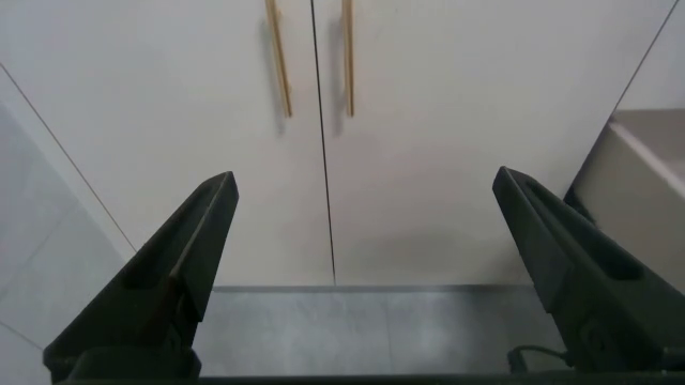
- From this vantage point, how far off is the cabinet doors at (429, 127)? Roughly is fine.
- 19in
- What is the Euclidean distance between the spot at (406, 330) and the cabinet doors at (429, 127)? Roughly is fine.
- 19in
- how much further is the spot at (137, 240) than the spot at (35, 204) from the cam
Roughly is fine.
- 5in
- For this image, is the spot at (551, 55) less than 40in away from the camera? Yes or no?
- yes
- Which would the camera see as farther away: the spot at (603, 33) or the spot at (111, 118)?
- the spot at (111, 118)
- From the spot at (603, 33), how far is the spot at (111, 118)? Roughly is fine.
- 24in
